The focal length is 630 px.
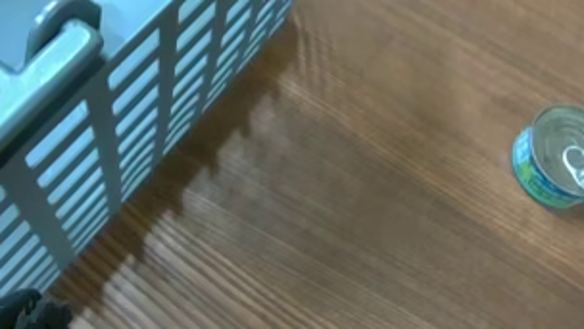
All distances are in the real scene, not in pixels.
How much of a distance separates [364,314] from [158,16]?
0.30 metres

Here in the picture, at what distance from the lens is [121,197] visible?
0.36 meters

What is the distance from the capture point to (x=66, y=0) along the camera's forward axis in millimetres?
146

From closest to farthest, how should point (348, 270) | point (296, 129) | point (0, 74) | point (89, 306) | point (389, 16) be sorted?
point (0, 74)
point (89, 306)
point (348, 270)
point (296, 129)
point (389, 16)

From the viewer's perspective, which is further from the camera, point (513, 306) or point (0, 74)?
point (513, 306)

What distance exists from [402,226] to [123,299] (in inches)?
7.40

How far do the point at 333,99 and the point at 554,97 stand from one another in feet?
0.63

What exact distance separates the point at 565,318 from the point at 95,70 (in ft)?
1.29

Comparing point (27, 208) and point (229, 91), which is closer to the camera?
point (27, 208)

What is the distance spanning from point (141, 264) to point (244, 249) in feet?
0.21

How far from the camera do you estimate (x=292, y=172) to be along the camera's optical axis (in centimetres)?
44.7

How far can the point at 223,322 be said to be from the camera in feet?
1.33

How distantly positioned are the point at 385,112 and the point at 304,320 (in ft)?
0.54

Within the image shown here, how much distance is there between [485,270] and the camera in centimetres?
44.0

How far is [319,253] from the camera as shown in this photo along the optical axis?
42.9 centimetres

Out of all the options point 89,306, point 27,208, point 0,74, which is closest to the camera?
point 0,74

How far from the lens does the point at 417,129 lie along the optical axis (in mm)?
473

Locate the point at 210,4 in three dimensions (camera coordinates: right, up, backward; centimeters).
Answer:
(-3.3, 6.6, -25.6)

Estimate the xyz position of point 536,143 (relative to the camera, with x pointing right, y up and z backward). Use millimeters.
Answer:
(183, 15, -449)

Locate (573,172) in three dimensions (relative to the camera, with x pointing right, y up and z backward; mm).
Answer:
(209, -6, -443)

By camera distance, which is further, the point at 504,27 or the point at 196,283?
the point at 504,27

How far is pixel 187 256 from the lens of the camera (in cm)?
41.6

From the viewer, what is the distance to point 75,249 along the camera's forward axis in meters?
0.35
